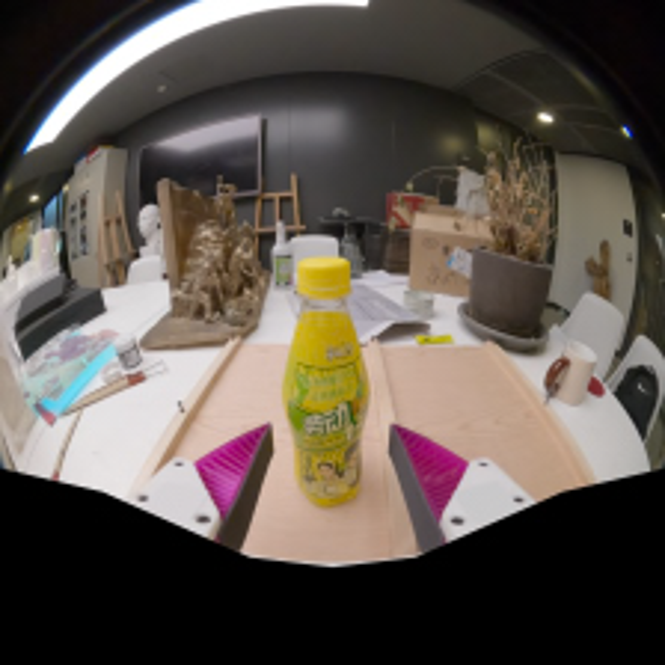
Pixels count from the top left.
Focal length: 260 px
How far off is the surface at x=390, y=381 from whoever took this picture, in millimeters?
412

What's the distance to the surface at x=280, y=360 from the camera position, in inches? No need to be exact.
18

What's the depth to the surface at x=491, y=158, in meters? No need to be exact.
0.47

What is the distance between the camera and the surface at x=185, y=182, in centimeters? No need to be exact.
199

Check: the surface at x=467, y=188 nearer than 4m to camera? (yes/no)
Yes

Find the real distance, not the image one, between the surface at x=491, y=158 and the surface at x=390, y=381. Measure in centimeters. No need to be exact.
64

